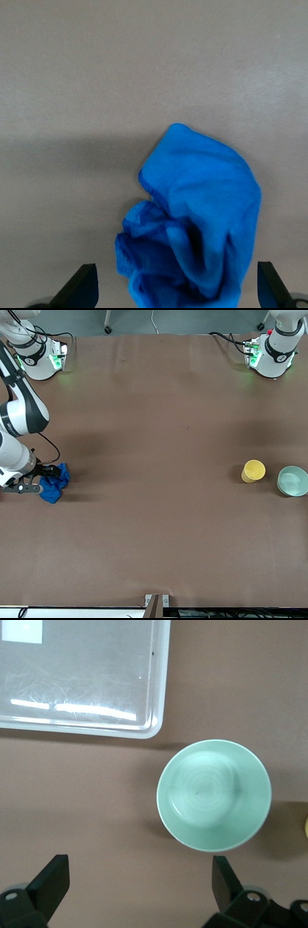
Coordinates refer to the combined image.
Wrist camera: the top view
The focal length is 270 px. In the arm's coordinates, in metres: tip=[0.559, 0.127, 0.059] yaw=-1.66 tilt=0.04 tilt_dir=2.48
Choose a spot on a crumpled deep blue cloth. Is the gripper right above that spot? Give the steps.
Crumpled deep blue cloth: pixel (194, 231)
Spot straight below the gripper: (178, 267)
Error right in the picture: about 0.010 m
Error up in the picture: about 0.019 m
Picture right, in the arm's axes = (cos(yaw), sin(yaw)) = (cos(-1.66), sin(-1.66)) = (-0.089, -0.996)
Picture up, in the arm's axes = (-sin(yaw), cos(yaw)) = (0.996, -0.089)
Move = error right * picture right + error up * picture up = 0.010 * (-0.089, -0.996) + 0.019 * (0.996, -0.089) = (0.018, -0.012) m
Target = tip + move = (0.559, 0.127) + (0.018, -0.012) = (0.577, 0.115) m
Length of the move = sqrt(0.018^2 + (-0.012)^2) = 0.022 m
Lined up (within 0.02 m)? 0.022 >= 0.02, so no
